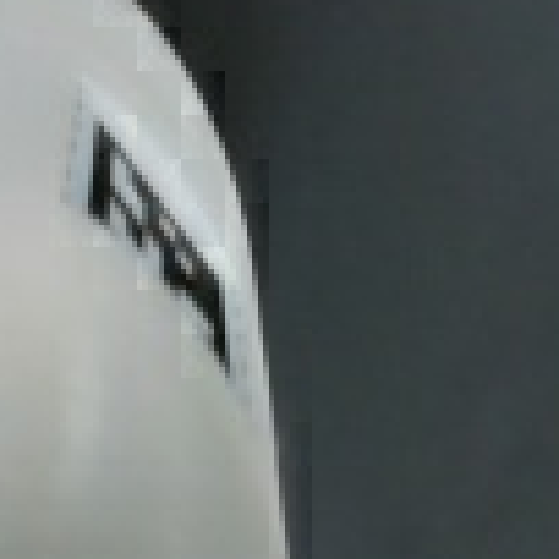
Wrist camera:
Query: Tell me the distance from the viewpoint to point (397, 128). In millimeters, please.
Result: Close to 182mm.
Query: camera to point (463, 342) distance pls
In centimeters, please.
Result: That's 19.0cm.
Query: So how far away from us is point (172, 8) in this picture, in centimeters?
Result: 17.4cm from the camera.
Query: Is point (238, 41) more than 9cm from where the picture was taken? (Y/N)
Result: Y.
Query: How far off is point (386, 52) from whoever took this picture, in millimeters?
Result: Somewhere near 179mm.
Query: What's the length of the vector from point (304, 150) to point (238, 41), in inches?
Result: roughly 0.7in
